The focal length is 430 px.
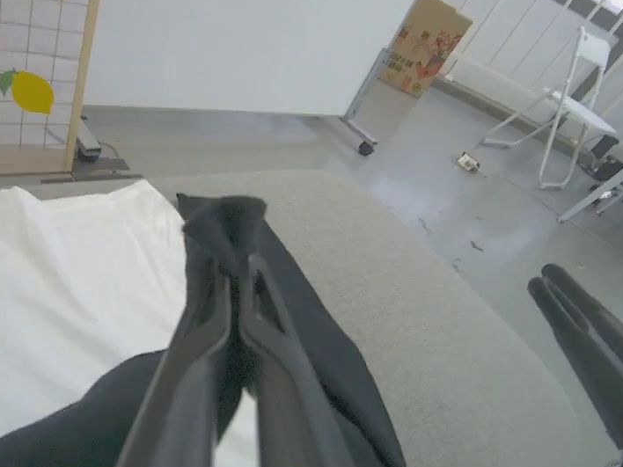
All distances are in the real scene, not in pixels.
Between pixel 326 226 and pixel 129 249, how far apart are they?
282 mm

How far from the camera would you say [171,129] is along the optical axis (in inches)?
50.52

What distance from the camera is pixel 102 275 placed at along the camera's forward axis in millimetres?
333

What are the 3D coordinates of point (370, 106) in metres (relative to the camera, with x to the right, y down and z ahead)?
(0.295, -0.667, 2.386)

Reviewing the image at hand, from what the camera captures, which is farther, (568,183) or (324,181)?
(568,183)

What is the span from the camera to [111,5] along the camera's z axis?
906mm

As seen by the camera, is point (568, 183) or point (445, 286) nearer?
point (445, 286)

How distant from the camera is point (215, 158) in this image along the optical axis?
1.284m

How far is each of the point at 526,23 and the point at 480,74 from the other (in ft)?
1.350

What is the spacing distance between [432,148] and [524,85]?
5.460 ft

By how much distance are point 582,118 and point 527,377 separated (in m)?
2.573

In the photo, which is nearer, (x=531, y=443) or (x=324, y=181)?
(x=531, y=443)

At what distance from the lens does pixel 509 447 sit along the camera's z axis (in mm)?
448

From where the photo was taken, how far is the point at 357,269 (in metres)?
0.536

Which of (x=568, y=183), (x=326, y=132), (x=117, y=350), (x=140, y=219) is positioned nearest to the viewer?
(x=117, y=350)

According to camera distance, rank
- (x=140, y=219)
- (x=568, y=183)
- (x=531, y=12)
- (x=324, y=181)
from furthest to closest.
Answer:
1. (x=531, y=12)
2. (x=568, y=183)
3. (x=324, y=181)
4. (x=140, y=219)

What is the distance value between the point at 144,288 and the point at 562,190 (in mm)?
2827

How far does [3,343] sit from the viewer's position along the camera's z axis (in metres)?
0.251

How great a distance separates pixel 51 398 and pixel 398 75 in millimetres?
2954

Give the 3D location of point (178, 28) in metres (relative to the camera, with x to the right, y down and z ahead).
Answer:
(-0.335, -0.526, 1.060)

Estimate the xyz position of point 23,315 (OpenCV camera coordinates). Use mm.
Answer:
(-204, 59, 272)

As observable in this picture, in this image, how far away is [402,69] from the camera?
2880 millimetres

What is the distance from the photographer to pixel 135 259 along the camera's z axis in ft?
1.200
